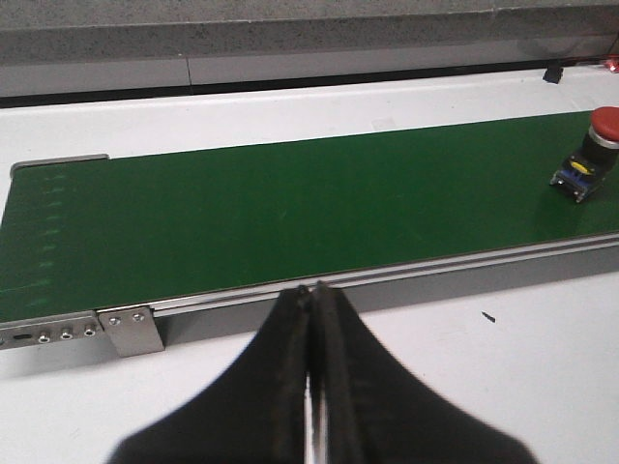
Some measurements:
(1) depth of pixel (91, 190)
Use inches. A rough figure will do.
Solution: Around 15 inches.
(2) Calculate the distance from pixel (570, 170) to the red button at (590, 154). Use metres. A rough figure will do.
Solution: Estimated: 0.02 metres.
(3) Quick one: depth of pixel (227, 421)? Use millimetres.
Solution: About 63 millimetres.
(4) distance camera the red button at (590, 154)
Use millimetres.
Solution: About 385 millimetres from the camera.
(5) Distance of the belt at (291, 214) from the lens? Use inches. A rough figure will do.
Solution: Its depth is about 15 inches.
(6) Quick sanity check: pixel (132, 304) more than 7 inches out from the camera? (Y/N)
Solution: Y
